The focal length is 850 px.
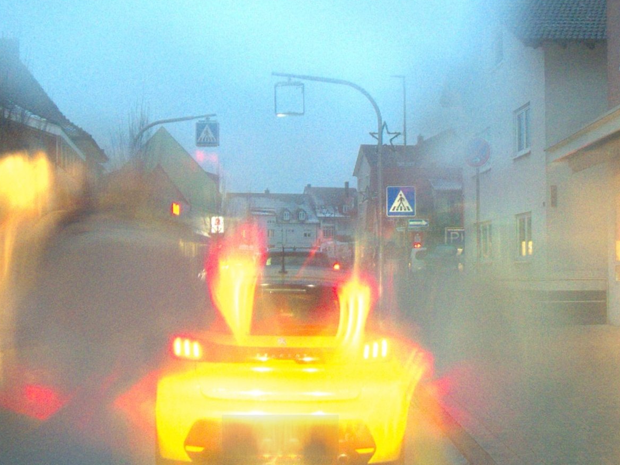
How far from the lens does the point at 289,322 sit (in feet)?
17.7

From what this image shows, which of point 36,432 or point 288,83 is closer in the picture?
point 36,432

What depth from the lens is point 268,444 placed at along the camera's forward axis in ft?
17.0

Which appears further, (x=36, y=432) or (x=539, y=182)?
(x=539, y=182)

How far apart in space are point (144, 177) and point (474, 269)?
43.8 ft

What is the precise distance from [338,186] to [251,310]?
1689 cm

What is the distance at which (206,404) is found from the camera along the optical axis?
5.28 metres

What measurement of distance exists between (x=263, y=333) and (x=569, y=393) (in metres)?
4.87

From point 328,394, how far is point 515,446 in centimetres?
222

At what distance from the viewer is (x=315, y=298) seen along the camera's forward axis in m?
5.62

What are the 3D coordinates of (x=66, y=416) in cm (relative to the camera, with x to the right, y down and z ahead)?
(-233, 167, 812)

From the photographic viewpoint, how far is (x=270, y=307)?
5627mm

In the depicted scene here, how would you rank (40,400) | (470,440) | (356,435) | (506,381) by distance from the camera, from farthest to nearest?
1. (506,381)
2. (40,400)
3. (470,440)
4. (356,435)

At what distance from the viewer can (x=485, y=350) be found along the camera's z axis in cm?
1321

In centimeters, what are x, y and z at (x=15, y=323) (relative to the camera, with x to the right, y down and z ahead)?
(-638, 188, 1841)

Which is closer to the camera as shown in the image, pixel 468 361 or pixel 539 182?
pixel 468 361

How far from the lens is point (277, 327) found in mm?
5423

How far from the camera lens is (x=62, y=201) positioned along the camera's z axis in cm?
3473

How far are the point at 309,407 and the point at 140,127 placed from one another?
24411mm

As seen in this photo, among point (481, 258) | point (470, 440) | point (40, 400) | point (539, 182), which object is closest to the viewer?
point (470, 440)

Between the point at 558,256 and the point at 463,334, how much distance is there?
688 cm

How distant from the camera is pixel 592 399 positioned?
860cm

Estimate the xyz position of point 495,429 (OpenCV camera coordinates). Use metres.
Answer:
(1.62, 1.65, 7.45)
